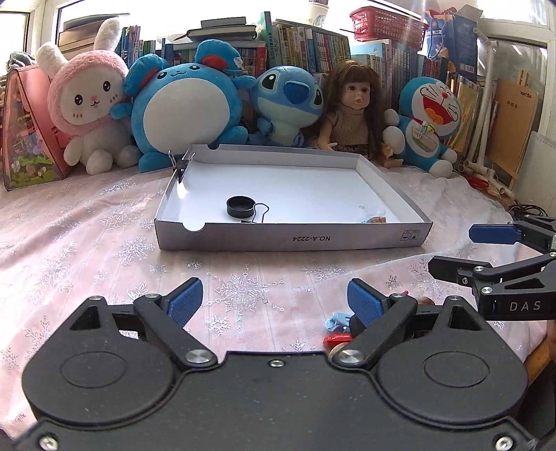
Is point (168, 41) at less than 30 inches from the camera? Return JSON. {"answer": true}
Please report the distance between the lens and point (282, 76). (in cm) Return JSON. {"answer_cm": 41.8}
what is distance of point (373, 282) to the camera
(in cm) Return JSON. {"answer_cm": 21.6}
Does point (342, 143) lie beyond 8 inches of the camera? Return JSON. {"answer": true}
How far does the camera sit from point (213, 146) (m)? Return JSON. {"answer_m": 0.411}
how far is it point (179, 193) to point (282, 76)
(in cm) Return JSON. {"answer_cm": 28.4}
